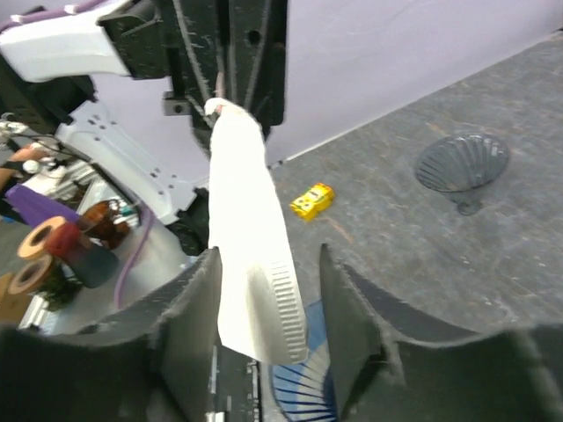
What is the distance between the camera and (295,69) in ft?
2.57

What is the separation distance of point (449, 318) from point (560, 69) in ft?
1.63

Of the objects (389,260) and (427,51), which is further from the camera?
(427,51)

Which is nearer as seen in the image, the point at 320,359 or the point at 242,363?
the point at 320,359

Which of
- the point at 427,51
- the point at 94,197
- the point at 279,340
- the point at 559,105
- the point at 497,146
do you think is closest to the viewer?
the point at 279,340

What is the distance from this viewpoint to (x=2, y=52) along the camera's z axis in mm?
402

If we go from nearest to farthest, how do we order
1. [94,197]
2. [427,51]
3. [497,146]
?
1. [497,146]
2. [427,51]
3. [94,197]

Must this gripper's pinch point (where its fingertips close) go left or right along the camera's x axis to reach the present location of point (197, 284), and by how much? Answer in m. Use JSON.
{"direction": "left", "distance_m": 0.018}

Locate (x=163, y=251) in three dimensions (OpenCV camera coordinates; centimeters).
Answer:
(-24.8, 8.4, 79.1)

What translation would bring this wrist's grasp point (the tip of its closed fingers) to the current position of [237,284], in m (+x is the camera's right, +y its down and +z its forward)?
(-0.013, 0.011, -0.005)

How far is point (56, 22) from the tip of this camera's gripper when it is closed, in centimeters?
36.6

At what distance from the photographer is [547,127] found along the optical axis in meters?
0.56

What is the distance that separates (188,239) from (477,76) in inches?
24.08

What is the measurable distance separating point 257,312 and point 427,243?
1.409 ft

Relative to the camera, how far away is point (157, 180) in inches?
20.87

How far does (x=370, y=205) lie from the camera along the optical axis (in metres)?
0.61

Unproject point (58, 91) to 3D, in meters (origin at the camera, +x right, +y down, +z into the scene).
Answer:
(-0.275, -0.147, 0.460)

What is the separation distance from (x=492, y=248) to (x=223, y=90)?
412 mm

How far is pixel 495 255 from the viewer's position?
0.46 metres

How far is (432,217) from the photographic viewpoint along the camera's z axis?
1.783 ft

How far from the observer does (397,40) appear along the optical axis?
762 mm

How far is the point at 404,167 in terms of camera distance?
2.105 ft

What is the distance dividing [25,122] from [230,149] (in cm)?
42.2

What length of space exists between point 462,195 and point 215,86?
18.07 inches

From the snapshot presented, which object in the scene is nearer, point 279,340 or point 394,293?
point 279,340

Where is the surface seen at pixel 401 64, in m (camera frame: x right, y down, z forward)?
(0.249, -0.305, 0.794)

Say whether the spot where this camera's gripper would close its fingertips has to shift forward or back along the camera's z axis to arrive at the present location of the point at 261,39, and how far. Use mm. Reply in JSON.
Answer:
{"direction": "forward", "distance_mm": 47}
